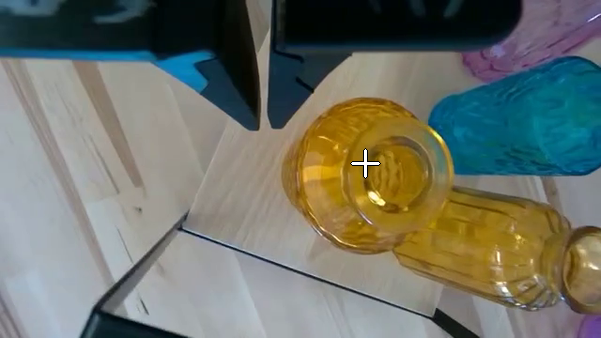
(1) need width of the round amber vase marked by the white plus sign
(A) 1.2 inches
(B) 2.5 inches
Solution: (B)
